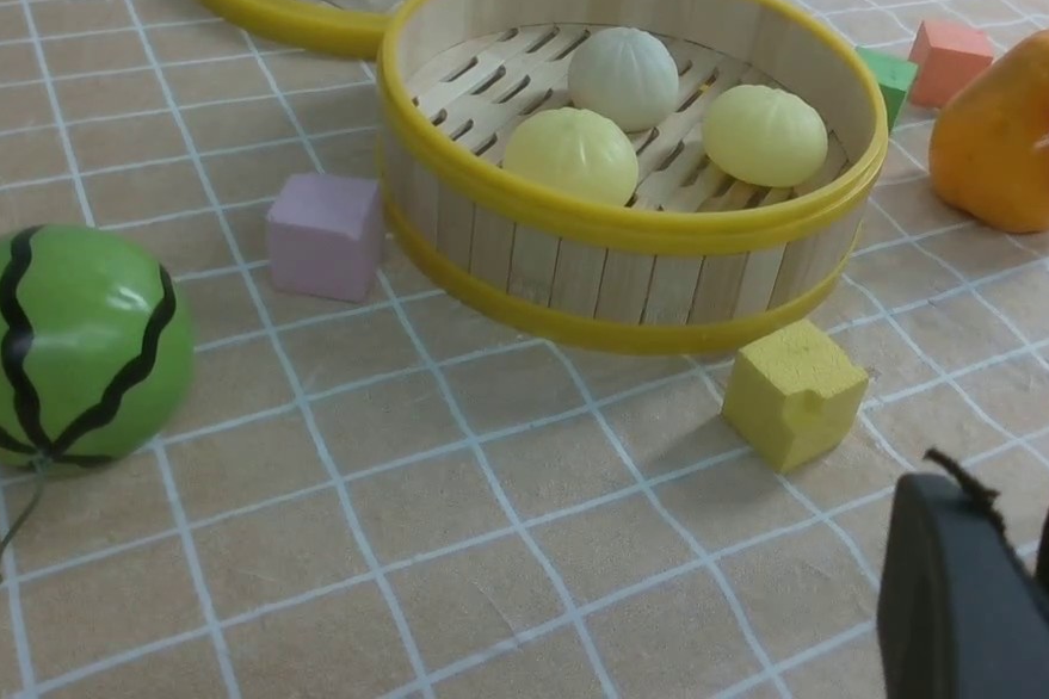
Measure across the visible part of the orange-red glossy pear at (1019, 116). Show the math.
Actual size ≈ 8.7 cm
Edges: (1016, 45), (1025, 233)
Size in the image = √((1025 − 1016)² + (233 − 45)²) = 188 px
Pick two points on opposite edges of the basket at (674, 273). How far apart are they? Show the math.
Actual size ≈ 19.8 cm
Edges: (383, 119), (871, 189)
Size in the image = √((871 − 383)² + (189 − 119)²) = 493 px
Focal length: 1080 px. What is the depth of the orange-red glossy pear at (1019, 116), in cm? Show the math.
Depth = focal length × actual size / size in the image = 1080 × 8.7 / 188 = 50.0 cm
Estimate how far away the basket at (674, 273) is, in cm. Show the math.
Depth = focal length × actual size / size in the image = 1080 × 19.8 / 493 = 43.4 cm
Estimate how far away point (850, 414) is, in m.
0.40
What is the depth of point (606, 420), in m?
0.40
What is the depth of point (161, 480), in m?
0.35
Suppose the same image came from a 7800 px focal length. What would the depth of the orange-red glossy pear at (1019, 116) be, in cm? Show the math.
Depth = focal length × actual size / size in the image = 7800 × 8.7 / 188 = 361.0 cm
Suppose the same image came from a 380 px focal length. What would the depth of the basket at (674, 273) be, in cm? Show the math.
Depth = focal length × actual size / size in the image = 380 × 19.8 / 493 = 15.3 cm
